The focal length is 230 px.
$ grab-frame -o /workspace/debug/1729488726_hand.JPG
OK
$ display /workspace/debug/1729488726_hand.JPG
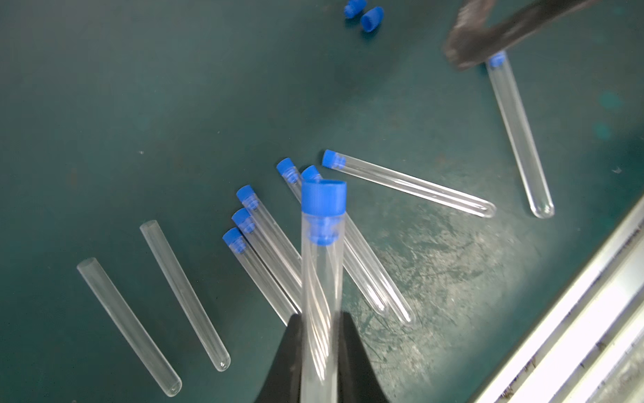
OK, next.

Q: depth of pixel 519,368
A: around 199 mm
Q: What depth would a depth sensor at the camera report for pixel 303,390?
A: around 62 mm
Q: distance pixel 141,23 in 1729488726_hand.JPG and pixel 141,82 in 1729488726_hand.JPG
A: around 66 mm
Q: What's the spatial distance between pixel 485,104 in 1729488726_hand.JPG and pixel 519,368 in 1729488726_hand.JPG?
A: around 218 mm
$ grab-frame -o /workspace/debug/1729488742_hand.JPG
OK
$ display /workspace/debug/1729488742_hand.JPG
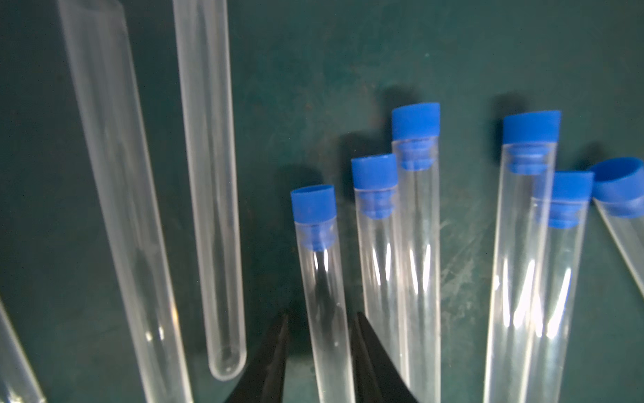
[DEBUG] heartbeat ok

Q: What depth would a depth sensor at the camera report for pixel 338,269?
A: around 88 mm
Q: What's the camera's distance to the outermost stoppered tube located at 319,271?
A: around 85 mm
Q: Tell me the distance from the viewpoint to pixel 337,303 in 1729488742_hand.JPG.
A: around 89 mm
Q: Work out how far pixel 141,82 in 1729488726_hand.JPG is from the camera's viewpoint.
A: around 248 mm
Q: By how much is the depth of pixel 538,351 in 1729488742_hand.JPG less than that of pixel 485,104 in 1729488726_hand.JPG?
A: 118 mm
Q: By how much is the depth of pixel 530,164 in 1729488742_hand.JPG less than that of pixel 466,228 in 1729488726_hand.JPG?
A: 127 mm
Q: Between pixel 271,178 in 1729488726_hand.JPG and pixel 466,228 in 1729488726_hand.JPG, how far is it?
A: around 184 mm
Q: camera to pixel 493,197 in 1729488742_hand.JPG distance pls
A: around 92 mm
